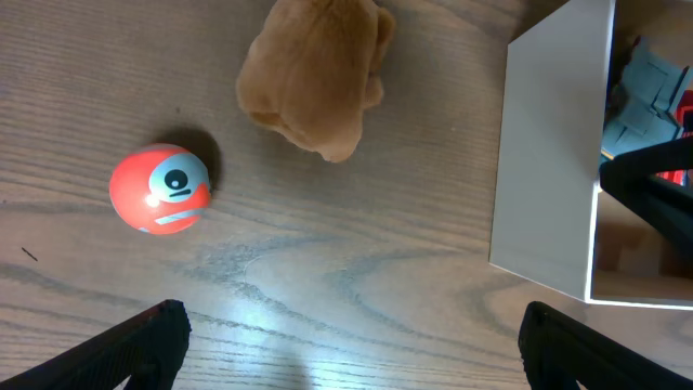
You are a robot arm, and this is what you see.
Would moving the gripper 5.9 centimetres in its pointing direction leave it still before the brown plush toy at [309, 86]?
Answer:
yes
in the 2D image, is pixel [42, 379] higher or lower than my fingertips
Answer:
lower
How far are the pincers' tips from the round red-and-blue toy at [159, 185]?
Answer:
16.2 centimetres
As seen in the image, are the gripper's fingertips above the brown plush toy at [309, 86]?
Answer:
no
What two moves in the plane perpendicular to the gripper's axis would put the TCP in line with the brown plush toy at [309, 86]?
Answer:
left by 2.3 centimetres, then up by 4.0 centimetres
